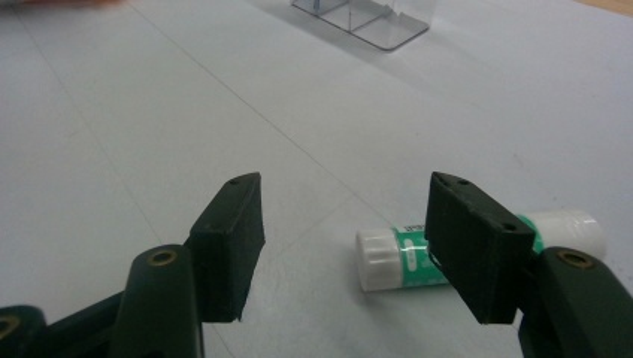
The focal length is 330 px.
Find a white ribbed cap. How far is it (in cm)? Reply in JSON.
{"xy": [376, 246], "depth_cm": 13.0}
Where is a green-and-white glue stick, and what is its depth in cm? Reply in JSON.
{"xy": [396, 266], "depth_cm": 12.8}
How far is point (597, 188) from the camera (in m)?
0.171
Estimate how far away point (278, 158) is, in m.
0.194
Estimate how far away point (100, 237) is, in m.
0.167
